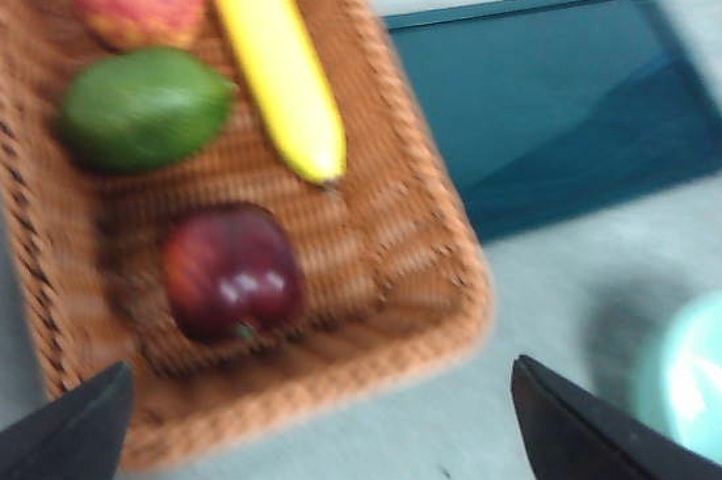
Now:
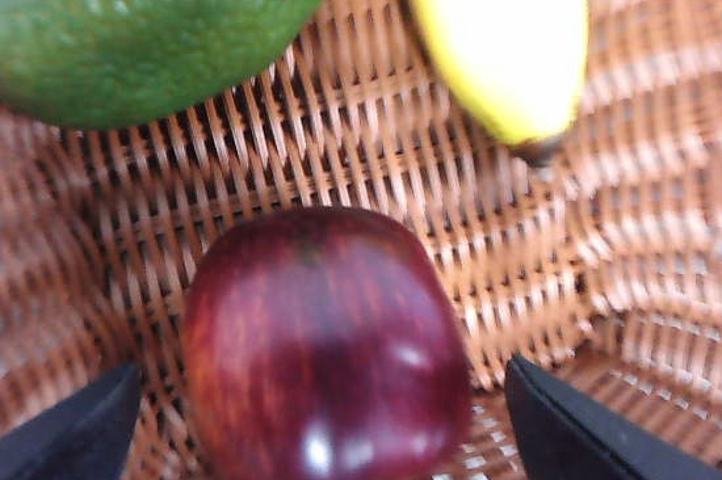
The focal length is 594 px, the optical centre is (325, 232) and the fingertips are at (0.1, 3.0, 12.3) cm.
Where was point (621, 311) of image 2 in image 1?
[395, 282]
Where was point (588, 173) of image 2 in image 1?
[367, 211]
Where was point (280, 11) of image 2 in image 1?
[205, 120]
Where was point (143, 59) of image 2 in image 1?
[149, 134]
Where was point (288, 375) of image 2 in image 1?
[215, 261]
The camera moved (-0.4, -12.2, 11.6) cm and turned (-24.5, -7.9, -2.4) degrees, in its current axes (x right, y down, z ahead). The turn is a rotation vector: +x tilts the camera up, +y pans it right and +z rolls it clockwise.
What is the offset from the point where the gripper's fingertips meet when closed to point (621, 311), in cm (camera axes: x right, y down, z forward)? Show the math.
Same point in image 1: (395, 282)
Lens distortion: small
Corrected for the turn = (395, 282) rotated by (24.5, 7.9, 2.4) degrees = (491, 22)
Parallax in y = 22 - 311 = -289 px
Pixels from centre = 22 - 232 = -210 px
Depth = (focal length * move down - pixels from centre * move ahead) / parallax = (594 * (-12.2) - (-210) * 11.6) / (-289) = (-7246.8 - (-2436)) / (-289) = -4810.8 / (-289) = 16.6 cm
Right of the camera = (x - centre x) * depth / focal length = (621 - 325) * 16.6 / 594 = 8.3 cm
Down from the camera = (y - centre y) * depth / focal length = (311 - 232) * 16.6 / 594 = 2.2 cm
From the fingertips = (right, down, depth) - fingertips = (8.3, 2.2, 16.6) - (0.1, 3.0, 12.3) = (8.2, -0.8, 4.3) cm
Between the fingers? no
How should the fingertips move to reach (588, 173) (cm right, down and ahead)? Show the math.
Same point in image 1: (367, 211)
Lens distortion: small
Corrected for the turn = (367, 211) rotated by (24.5, 7.9, 2.4) degrees = (469, -64)
Parallax in y = -64 - 173 = -237 px
Pixels from centre = -64 - 232 = -296 px
Depth = (focal length * move down - pixels from centre * move ahead) / parallax = (594 * (-12.2) - (-296) * 11.6) / (-237) = (-7246.8 - (-3433.6)) / (-237) = -3813.2 / (-237) = 16.1 cm
Right of the camera = (x - centre x) * depth / focal length = (588 - 325) * 16.1 / 594 = 7.1 cm
Down from the camera = (y - centre y) * depth / focal length = (173 - 232) * 16.1 / 594 = -1.6 cm
From the fingertips = (right, down, depth) - fingertips = (7.1, -1.6, 16.1) - (0.1, 3.0, 12.3) = (7.0, -4.6, 3.8) cm
Between the fingers? no
